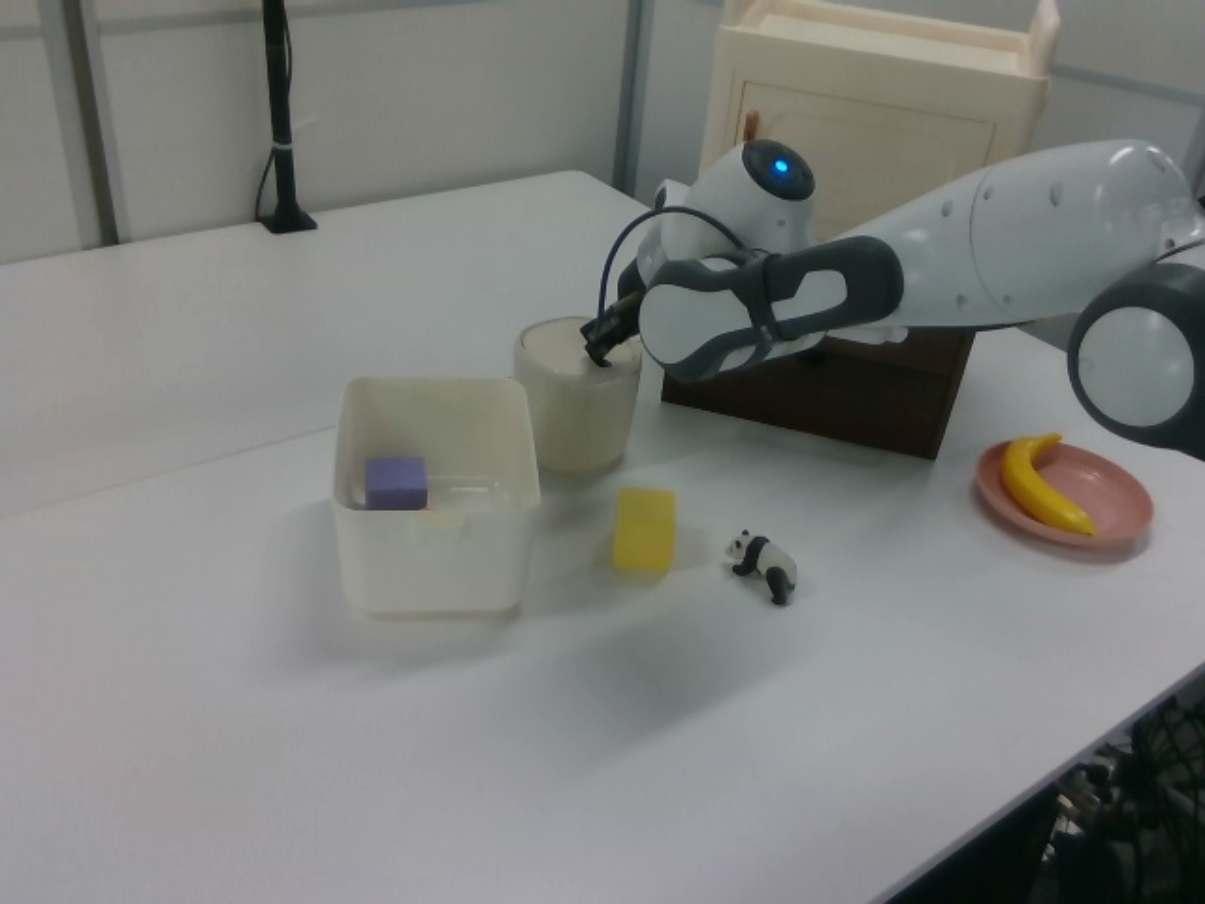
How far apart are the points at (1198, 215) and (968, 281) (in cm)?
13.9
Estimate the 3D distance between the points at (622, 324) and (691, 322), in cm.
23.6
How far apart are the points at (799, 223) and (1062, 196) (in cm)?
28.0
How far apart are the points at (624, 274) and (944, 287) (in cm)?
40.8
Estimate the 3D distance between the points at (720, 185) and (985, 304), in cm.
27.8
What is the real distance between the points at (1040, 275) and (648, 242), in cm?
42.1
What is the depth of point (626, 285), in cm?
111.3
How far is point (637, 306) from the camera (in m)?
1.110
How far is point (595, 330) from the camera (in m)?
1.146
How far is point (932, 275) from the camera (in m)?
0.779
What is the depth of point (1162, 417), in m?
0.624
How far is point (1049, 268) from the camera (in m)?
0.719
